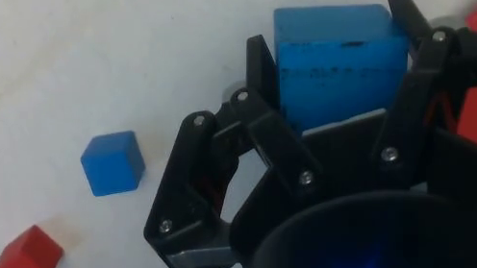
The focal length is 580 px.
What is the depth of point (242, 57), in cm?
36.1
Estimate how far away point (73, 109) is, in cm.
37.7
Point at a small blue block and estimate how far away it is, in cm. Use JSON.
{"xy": [112, 163], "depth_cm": 36.0}
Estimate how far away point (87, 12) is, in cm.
35.2
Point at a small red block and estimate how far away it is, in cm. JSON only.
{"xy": [28, 261], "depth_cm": 39.1}
